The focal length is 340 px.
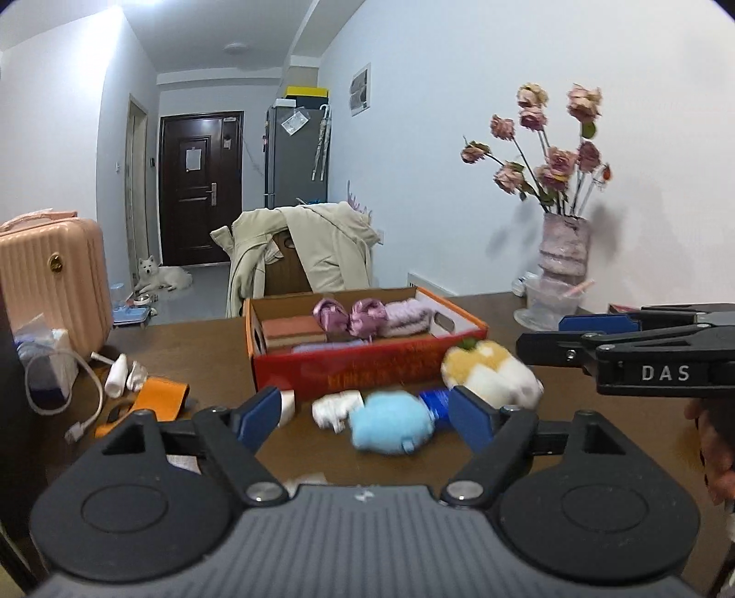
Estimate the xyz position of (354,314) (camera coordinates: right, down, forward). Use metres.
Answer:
(-0.019, 0.013, 0.576)

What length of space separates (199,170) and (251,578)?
493.2 cm

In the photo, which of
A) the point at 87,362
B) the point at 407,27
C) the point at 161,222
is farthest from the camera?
the point at 161,222

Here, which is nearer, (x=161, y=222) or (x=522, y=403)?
(x=522, y=403)

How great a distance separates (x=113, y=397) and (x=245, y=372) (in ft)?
0.670

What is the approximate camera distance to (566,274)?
0.757m

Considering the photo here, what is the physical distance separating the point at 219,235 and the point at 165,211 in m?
3.763

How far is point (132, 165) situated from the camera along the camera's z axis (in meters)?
3.026

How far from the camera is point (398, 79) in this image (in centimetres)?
160.2

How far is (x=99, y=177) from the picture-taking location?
6.346ft

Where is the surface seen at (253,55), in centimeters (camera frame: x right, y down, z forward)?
(-135.4, -301.1, 314.6)

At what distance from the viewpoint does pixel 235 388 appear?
0.432 metres

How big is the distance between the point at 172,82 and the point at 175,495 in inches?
197.22

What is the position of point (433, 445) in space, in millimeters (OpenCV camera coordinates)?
(73, 150, 343)

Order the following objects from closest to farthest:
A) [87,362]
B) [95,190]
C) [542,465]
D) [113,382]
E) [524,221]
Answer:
1. [542,465]
2. [113,382]
3. [87,362]
4. [524,221]
5. [95,190]

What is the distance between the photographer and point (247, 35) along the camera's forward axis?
257.6cm

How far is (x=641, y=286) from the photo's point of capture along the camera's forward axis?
0.632 metres

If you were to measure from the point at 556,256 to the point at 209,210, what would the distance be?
4.514 metres

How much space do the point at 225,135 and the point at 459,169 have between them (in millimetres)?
3962

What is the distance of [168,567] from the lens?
0.033 m

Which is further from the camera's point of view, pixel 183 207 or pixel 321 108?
pixel 183 207

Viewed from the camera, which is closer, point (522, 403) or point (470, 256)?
point (522, 403)

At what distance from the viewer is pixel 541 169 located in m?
0.814
